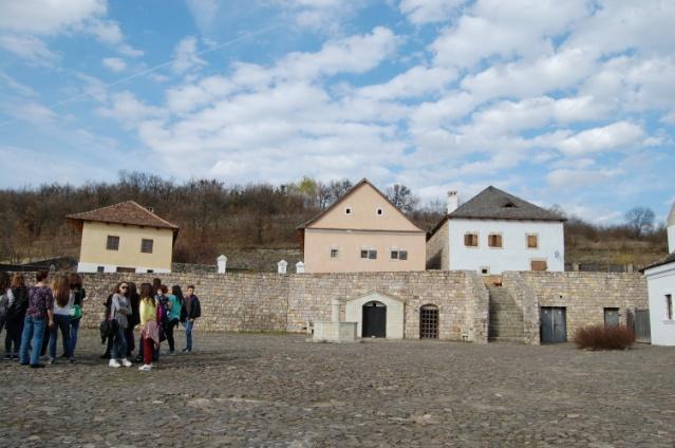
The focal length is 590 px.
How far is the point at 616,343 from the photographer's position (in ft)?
67.2

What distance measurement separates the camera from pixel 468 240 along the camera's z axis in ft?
133

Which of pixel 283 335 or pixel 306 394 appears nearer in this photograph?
pixel 306 394

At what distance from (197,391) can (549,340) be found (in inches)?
967

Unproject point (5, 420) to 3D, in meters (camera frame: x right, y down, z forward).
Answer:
(-3.41, 2.01, 6.06)

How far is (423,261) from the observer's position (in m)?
40.6

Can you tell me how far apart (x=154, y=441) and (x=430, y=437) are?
2717mm

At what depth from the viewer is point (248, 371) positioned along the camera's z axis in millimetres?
10859

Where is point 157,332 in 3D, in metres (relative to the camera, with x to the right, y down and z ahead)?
(-3.26, 1.96, 10.70)

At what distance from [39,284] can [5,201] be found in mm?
74681

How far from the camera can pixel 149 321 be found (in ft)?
34.4

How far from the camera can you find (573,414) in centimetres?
745

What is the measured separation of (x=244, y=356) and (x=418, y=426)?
795 cm

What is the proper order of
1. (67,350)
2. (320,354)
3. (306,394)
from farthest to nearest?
1. (320,354)
2. (67,350)
3. (306,394)

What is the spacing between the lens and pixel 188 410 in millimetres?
7008

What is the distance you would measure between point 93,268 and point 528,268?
30.2 m

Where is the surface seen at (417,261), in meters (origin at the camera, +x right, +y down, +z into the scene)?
(5.55, 2.59, 40.75)

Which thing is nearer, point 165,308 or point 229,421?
point 229,421

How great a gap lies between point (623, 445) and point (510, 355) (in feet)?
40.0

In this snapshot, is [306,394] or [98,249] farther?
[98,249]

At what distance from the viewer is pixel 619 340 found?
20.5 meters

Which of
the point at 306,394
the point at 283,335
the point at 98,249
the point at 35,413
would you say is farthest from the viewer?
the point at 98,249

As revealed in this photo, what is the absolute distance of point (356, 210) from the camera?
136 ft
